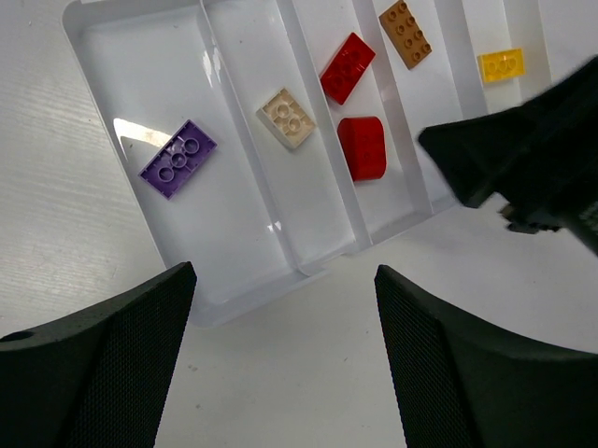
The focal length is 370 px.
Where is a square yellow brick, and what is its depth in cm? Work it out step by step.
Position in the image: (499, 65)
Edges: (500, 52), (504, 79)
Size in the image = sqrt((504 - 500)**2 + (79 - 52)**2) = 27 px
Actual size ~ 3.0 cm
Distance = focal length * actual size / size in the image = 370 * 3.0 / 27 = 41.1 cm
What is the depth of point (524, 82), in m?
0.44
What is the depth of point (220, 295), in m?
0.35
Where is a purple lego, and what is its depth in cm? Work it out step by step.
Position in the image: (190, 147)
Edges: (154, 187), (202, 133)
Size in the image = sqrt((202 - 154)**2 + (187 - 133)**2) = 72 px
Actual size ~ 6.1 cm
Distance = focal length * actual size / size in the image = 370 * 6.1 / 72 = 31.3 cm
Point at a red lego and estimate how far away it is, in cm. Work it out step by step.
Position in the image: (343, 74)
Edges: (332, 59), (360, 77)
Size in the image = sqrt((360 - 332)**2 + (77 - 59)**2) = 33 px
Actual size ~ 3.2 cm
Distance = focal length * actual size / size in the image = 370 * 3.2 / 33 = 35.9 cm
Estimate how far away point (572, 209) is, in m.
0.21
